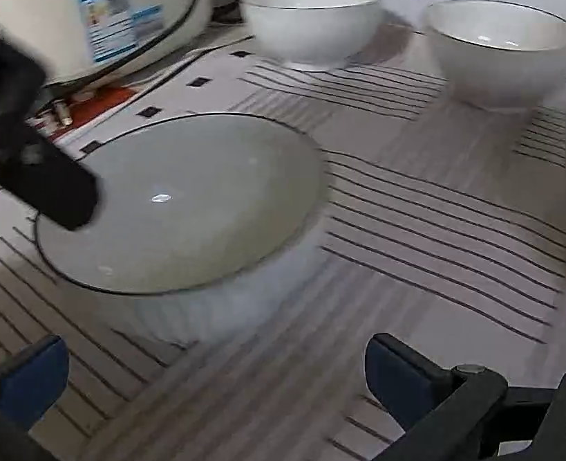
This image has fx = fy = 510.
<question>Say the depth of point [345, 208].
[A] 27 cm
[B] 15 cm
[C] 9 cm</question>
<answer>[A] 27 cm</answer>
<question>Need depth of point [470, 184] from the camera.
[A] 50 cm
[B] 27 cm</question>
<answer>[B] 27 cm</answer>
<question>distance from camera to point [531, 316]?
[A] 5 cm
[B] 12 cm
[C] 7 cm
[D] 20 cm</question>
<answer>[D] 20 cm</answer>
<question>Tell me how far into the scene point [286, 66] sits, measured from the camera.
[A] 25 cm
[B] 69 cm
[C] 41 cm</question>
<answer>[C] 41 cm</answer>
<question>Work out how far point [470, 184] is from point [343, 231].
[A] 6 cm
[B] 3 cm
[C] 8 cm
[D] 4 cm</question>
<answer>[C] 8 cm</answer>
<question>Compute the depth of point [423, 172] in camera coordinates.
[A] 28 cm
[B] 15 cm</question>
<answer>[A] 28 cm</answer>
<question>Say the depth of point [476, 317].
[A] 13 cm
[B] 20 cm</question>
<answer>[B] 20 cm</answer>
